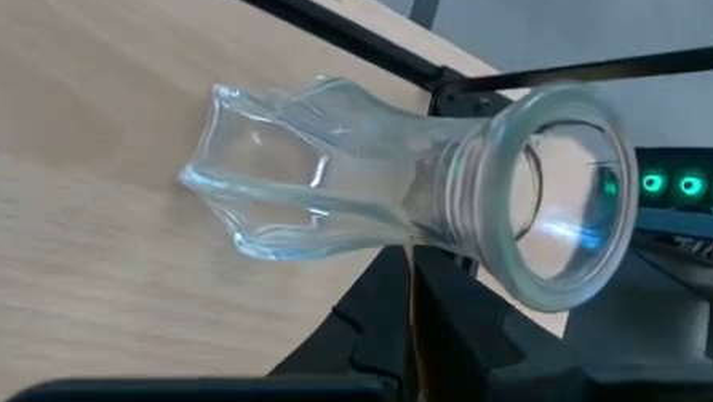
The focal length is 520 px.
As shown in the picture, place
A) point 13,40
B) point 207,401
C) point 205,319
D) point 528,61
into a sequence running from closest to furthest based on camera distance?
point 207,401
point 13,40
point 205,319
point 528,61

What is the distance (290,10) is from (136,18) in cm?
5.9

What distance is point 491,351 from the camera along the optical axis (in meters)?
0.06

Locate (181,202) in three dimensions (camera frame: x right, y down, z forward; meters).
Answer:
(-0.058, 0.000, 0.174)

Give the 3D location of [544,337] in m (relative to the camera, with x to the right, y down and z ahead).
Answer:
(0.024, 0.017, 0.066)

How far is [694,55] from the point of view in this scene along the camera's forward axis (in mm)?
132

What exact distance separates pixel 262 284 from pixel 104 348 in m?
0.06

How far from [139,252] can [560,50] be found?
5.390 ft

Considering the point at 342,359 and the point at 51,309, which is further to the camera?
the point at 51,309

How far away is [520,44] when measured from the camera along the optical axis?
58.37 inches

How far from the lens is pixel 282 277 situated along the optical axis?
7.69 inches

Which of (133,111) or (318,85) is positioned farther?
(318,85)

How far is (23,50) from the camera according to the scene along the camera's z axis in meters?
0.15

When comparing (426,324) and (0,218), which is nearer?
(426,324)

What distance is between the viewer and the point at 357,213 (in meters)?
0.20

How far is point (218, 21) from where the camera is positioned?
0.17 meters

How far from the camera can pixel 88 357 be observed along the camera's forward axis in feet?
0.54

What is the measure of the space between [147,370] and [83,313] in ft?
0.10

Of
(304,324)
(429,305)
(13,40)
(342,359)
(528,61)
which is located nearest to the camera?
(342,359)

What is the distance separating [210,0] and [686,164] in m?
1.81

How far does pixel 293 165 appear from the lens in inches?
7.57

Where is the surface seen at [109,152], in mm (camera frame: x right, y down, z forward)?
(-77, -15, 161)

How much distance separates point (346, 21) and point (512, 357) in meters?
0.18
